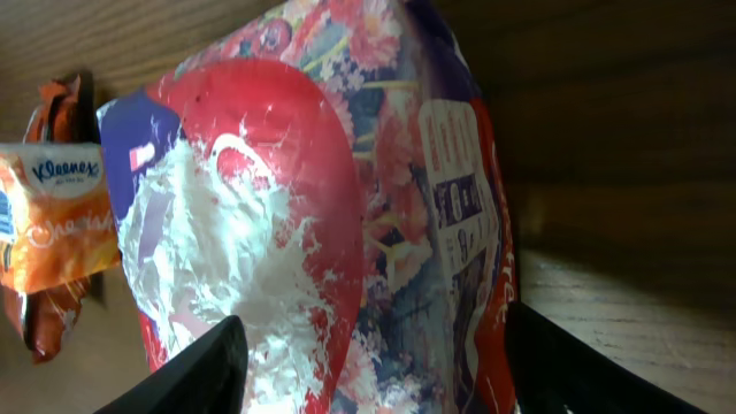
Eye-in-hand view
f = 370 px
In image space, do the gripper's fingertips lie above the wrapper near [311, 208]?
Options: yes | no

no

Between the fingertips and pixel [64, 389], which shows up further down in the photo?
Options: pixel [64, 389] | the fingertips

pixel [64, 389]

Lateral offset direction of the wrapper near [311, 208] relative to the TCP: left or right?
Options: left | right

left

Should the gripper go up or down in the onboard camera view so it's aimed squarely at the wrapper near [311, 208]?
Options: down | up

up

